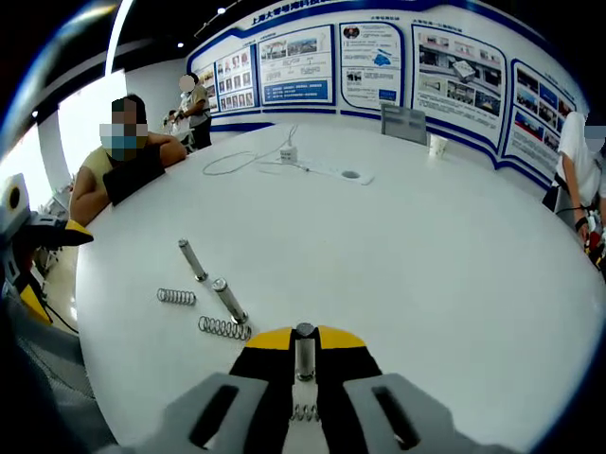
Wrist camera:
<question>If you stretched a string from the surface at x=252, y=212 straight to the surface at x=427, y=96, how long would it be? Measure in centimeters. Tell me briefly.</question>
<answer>Approximately 199.5 centimetres.</answer>
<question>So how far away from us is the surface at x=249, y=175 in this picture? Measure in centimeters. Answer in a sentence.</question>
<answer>It's about 44.3 centimetres away.</answer>
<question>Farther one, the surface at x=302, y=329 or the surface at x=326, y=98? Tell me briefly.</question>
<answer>The surface at x=326, y=98.</answer>
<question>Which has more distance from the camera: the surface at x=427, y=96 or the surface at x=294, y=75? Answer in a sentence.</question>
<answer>That would be the surface at x=294, y=75.</answer>
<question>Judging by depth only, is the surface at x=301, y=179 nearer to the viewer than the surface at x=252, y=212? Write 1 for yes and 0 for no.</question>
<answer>0</answer>
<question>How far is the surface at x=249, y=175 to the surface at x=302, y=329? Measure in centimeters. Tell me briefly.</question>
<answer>About 41.1 centimetres apart.</answer>
